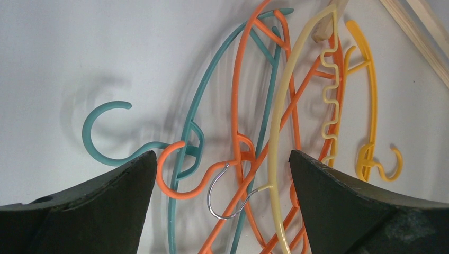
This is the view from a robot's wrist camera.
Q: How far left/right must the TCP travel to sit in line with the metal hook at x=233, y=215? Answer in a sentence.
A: The arm's lateral step to align the jaws with the metal hook at x=233, y=215 is 0.009 m to the right.
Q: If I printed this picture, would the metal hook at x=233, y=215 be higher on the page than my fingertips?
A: No.
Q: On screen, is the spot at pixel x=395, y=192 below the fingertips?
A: Yes.
